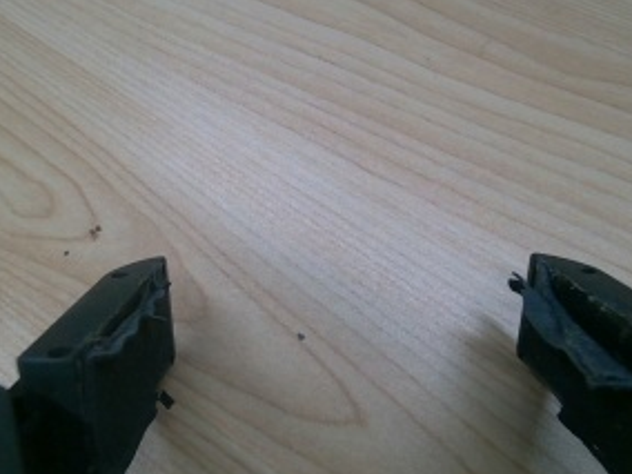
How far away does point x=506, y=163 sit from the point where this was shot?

13.1 centimetres

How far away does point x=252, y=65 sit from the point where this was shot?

14.9 centimetres

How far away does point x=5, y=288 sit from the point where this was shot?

10.9 centimetres

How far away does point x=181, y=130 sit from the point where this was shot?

13.5 centimetres

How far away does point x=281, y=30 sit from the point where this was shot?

15.8 centimetres

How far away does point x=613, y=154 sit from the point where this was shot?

13.4 centimetres

